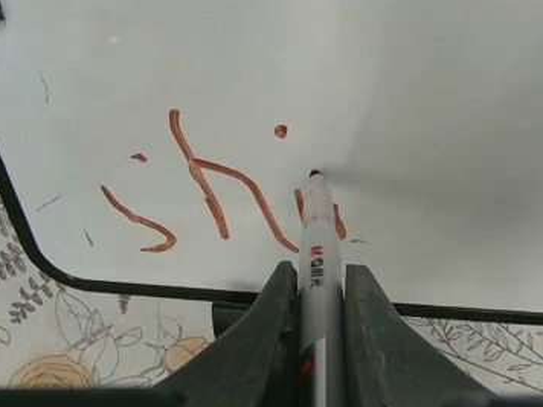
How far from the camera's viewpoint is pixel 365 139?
19.4cm

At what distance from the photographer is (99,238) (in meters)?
0.240

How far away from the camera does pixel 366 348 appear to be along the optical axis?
0.310 feet

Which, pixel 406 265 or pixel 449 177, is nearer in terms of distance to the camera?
pixel 449 177

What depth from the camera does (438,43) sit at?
17.2cm

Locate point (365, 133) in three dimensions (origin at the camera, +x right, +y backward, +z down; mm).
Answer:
(28, -193, -21)

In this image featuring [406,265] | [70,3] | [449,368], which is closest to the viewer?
[449,368]

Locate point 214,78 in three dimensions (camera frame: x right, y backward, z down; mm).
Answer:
(-16, -192, -36)

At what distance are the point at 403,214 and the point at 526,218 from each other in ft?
0.126

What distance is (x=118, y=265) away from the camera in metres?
0.247

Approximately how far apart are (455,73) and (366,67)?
0.024m

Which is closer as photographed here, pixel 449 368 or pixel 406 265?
pixel 449 368

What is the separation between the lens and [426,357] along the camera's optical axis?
9.0 centimetres

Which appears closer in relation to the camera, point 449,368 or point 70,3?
point 449,368

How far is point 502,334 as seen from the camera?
24.0cm

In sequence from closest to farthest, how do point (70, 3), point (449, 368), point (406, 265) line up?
1. point (449, 368)
2. point (70, 3)
3. point (406, 265)

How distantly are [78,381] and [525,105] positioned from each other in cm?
19.3

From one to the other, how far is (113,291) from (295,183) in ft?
0.300

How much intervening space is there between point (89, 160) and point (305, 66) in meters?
0.080

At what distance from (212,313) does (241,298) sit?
0.013 metres

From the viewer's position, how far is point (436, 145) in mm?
191

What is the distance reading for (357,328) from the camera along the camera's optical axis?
0.105 m

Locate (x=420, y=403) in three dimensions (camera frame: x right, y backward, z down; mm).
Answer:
(17, -73, 22)
